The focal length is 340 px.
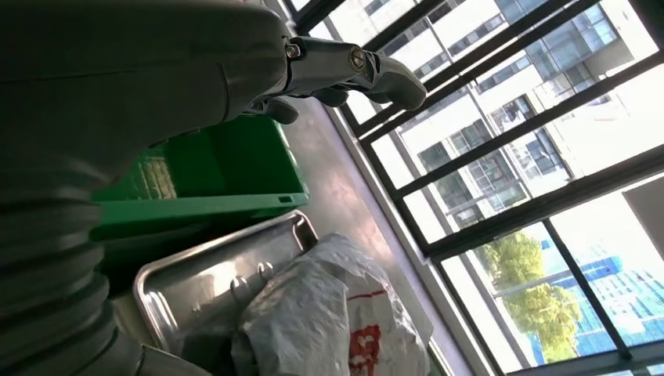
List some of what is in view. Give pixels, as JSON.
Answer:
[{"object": "tray", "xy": [196, 270]}, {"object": "package", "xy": [321, 313]}]

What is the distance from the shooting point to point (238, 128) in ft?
1.43

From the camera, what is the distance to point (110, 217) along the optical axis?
20.3cm
